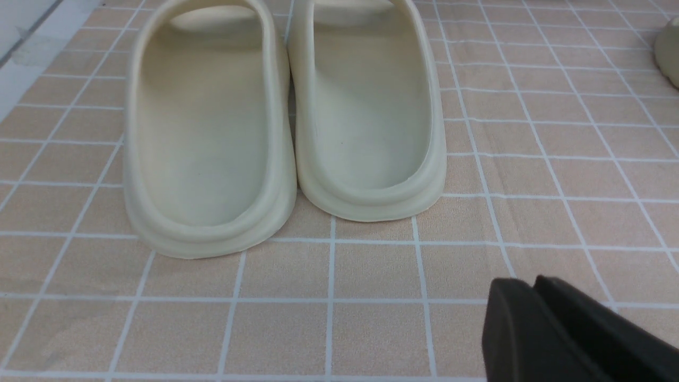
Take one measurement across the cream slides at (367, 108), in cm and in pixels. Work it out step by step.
Actual size ≈ 9.4 cm
Opposite edges: (296, 114), (440, 103)
Size in pixels = sqrt((440 - 296)^2 + (114 - 103)^2) = 144 px
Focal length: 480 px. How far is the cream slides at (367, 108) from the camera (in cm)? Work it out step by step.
Distance = focal length * actual size / size in pixels = 480 * 9.4 / 144 = 31.3 cm
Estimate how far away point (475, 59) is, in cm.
45.0
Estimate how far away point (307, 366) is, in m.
0.23
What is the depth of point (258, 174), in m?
0.29
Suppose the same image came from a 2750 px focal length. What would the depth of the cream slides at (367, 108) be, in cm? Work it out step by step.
Distance = focal length * actual size / size in pixels = 2750 * 9.4 / 144 = 179.5 cm
